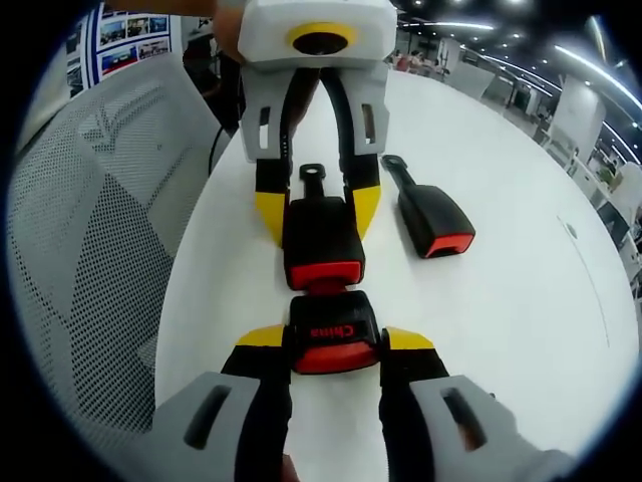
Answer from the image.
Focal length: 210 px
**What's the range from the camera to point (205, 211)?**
20 centimetres

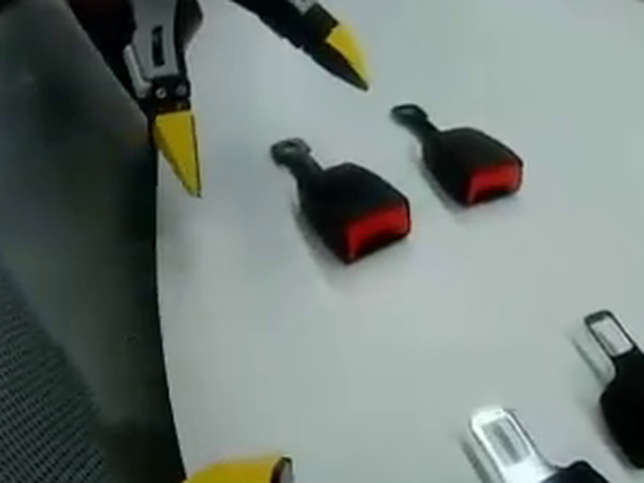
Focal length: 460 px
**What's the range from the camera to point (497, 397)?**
21 centimetres

